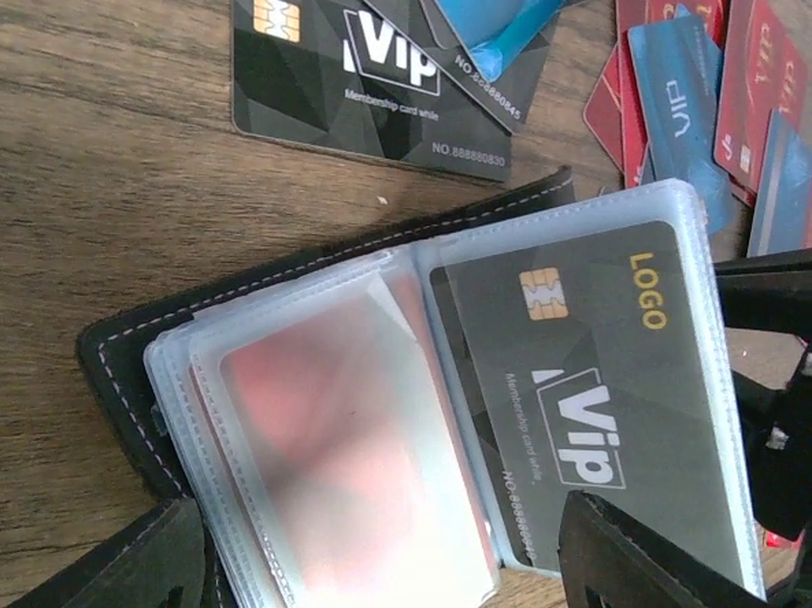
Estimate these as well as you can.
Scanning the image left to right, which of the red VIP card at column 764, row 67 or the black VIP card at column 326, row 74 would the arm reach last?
The red VIP card
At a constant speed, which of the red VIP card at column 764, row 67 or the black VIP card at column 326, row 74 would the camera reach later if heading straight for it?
The red VIP card
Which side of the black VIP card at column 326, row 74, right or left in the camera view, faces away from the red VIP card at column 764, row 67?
Left
